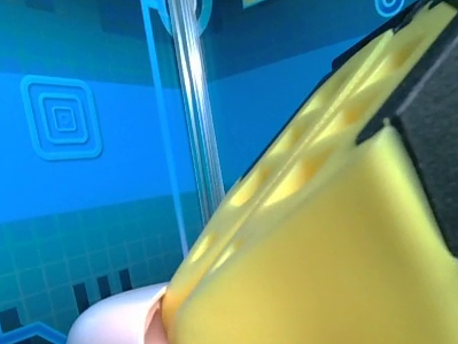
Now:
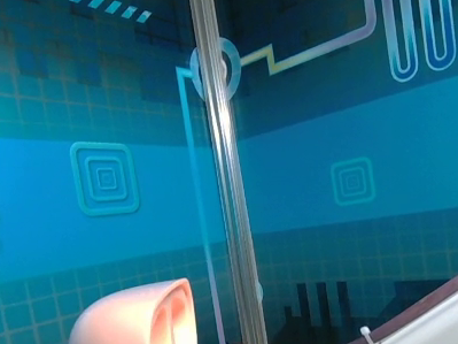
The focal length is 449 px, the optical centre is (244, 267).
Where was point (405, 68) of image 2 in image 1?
[391, 1]
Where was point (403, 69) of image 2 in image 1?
[388, 2]
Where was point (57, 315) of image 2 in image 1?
[14, 269]
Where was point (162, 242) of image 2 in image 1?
[128, 190]
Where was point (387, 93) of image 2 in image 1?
[371, 30]
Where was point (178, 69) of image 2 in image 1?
out of view
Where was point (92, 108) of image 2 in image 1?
[45, 38]
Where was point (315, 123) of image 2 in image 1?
[292, 63]
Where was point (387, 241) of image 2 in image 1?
hidden
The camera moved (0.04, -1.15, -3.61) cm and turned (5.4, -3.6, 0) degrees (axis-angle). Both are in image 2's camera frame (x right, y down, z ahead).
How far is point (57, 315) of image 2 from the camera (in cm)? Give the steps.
Match in image 1: (14, 269)
Lens distortion: small
Corrected for the turn = (14, 269) rotated by (-5.4, 3.6, 0) degrees = (48, 311)
Shift in x = 48 - 57 = -9 px, too small to triangulate
Depth by eye ≈ 64.2 cm
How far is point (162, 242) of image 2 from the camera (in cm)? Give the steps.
Match in image 1: (128, 190)
Lens distortion: small
Corrected for the turn = (128, 190) rotated by (-5.4, 3.6, 0) degrees = (159, 234)
Shift in y = 234 - 242 = -8 px, too small to triangulate
Depth by eye ≈ 80.0 cm
